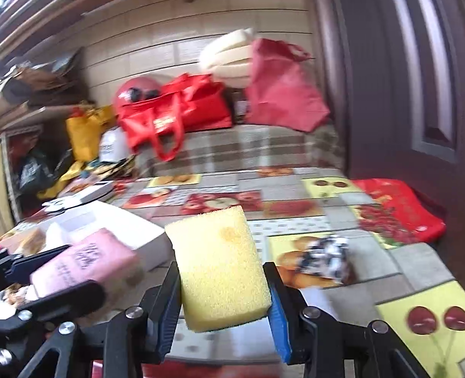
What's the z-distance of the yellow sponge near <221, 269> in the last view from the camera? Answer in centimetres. 10.4
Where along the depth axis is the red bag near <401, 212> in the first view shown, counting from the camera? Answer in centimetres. 54.3
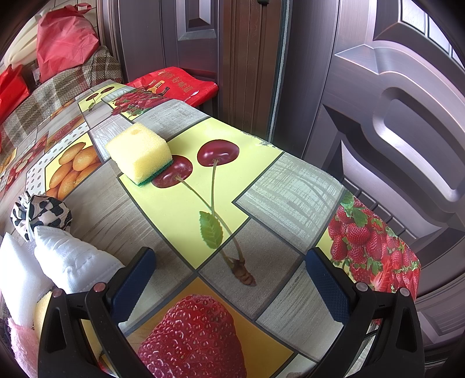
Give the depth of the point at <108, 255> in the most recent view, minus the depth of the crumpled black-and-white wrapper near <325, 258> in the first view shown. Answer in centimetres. -14.3
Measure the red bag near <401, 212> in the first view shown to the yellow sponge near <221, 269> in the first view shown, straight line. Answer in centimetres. 65.6
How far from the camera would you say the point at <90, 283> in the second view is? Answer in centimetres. 7.4
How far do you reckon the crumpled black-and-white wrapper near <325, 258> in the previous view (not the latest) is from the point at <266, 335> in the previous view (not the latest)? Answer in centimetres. 10.4
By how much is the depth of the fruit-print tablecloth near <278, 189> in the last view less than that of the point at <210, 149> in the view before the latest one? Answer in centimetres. 65.7
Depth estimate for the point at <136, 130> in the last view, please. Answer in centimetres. 14.4
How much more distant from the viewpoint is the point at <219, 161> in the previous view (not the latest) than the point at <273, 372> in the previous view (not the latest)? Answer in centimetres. 66.8
